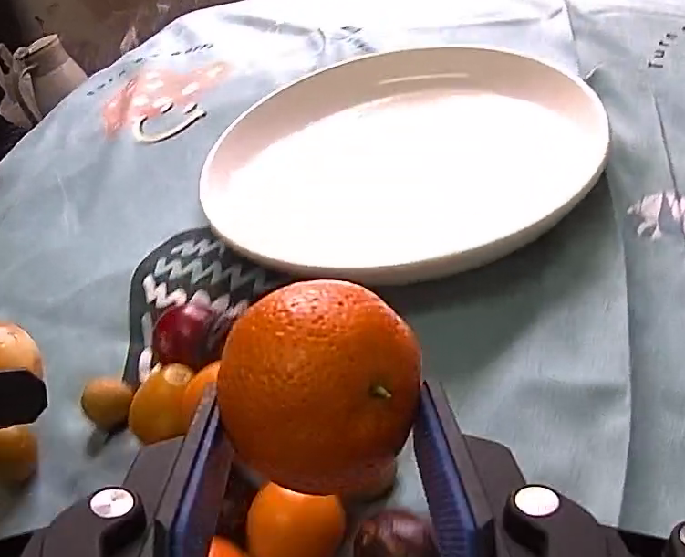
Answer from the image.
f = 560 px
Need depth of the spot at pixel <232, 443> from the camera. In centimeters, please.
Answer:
10.8 cm
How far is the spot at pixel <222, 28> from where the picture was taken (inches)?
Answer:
24.9 in
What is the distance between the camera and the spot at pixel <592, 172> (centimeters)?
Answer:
25.9 cm
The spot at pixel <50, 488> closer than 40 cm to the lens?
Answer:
yes
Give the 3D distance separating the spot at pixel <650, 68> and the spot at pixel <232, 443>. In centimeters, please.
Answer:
38.9 cm
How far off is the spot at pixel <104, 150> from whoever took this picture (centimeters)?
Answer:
47.0 cm
